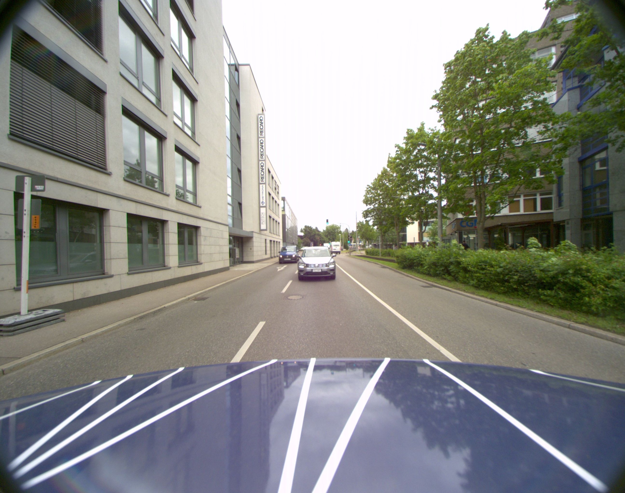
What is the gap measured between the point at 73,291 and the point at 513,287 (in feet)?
37.3

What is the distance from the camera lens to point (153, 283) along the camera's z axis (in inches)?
330

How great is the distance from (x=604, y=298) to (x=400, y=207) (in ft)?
82.5

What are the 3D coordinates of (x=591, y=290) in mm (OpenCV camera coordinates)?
(5557, 830, 4385)

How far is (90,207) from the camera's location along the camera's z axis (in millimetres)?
6085

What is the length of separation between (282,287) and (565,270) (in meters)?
8.49

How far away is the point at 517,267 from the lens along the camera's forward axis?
19.1 ft

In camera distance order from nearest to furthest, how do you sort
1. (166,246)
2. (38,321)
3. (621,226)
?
(38,321) < (166,246) < (621,226)

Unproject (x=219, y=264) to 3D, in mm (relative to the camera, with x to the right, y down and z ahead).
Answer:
(-6146, 1000, 14358)

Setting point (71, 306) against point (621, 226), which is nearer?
point (71, 306)

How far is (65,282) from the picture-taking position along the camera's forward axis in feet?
18.4

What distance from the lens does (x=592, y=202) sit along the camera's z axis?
523 inches

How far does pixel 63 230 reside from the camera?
5.58m

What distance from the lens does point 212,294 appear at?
28.6ft

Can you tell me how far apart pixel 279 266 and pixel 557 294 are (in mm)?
17628

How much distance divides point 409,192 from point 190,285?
85.9 feet

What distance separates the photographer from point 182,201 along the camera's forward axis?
434 inches

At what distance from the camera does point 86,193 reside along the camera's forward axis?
5932mm

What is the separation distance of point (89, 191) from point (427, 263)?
40.7 feet

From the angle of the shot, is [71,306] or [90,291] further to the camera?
[90,291]

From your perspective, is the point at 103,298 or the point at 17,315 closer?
the point at 17,315

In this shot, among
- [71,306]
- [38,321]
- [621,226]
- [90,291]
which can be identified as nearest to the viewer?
[38,321]

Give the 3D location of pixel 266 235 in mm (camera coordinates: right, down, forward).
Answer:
(-6146, -1702, 28497)
